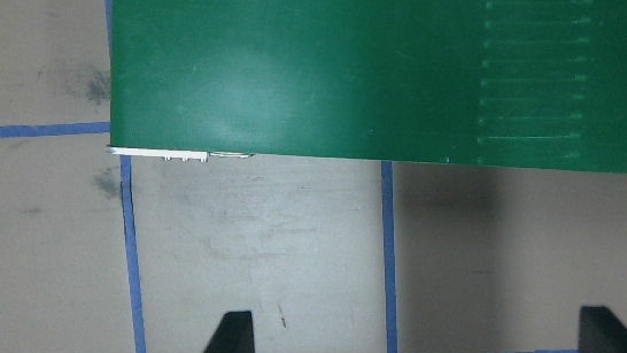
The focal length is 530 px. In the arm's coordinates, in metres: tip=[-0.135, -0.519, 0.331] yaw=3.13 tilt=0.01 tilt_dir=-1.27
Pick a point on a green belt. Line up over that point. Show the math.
Green belt: at (345, 58)
Going straight down, the gripper lands at: (385, 156)
Error right in the picture ≈ -0.033 m
Error up in the picture ≈ 0.089 m
Picture right, in the arm's axes = (cos(yaw), sin(yaw)) = (cos(3.13), sin(3.13)) = (-1.000, 0.012)
Picture up, in the arm's axes = (-sin(yaw), cos(yaw)) = (-0.012, -1.000)
Move = error right * picture right + error up * picture up = -0.033 * (-1.000, 0.012) + 0.089 * (-0.012, -1.000) = (0.032, -0.089) m
New position = tip + move = (-0.135, -0.519) + (0.032, -0.089) = (-0.103, -0.608) m
Distance to move = sqrt(0.032^2 + (-0.089)^2) = 0.095 m
Lined up before the move (within 0.02 m)? 0.095 >= 0.02, so no
